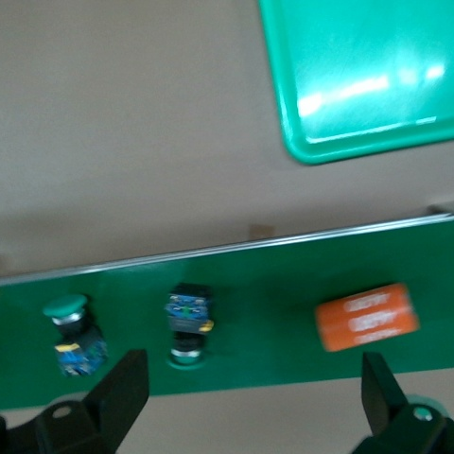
Along where the gripper points, the separation between its tips and the green-capped button at (68, 305) is 0.194 m.
The side of the gripper that the green-capped button at (68, 305) is on is the left.
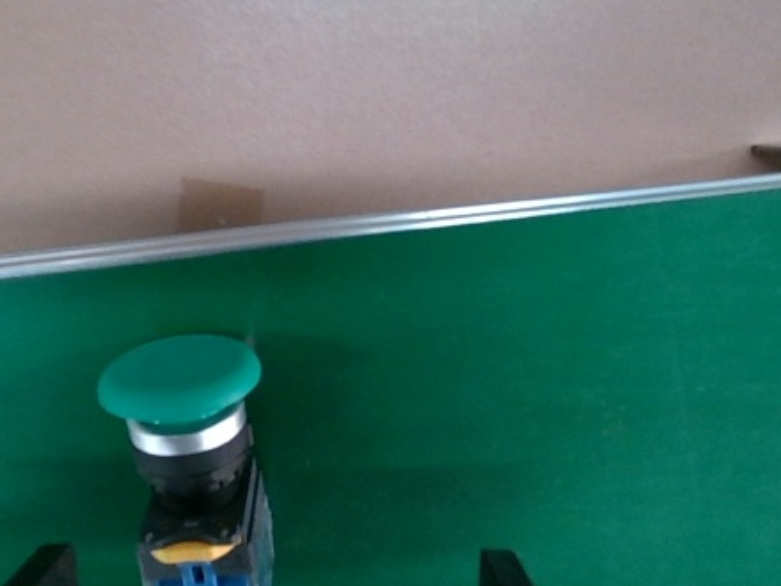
Along where the gripper points, the separation between its tips and the green-capped button is 0.006 m.
The side of the gripper that the green-capped button is on is the left.
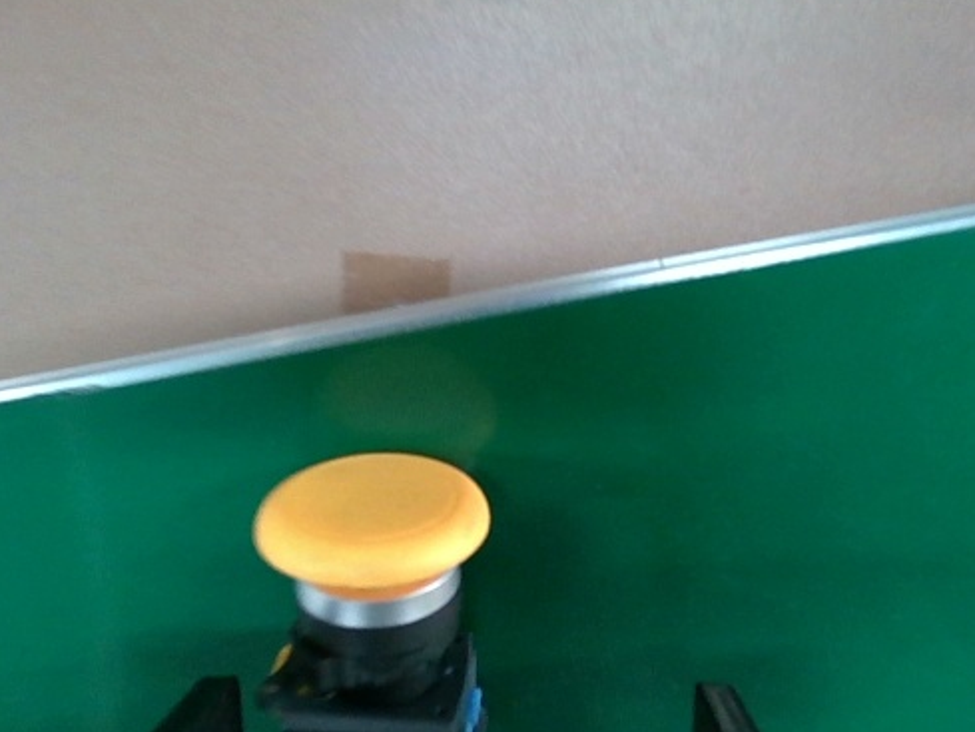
The side of the gripper that the yellow-capped button is on is the left.
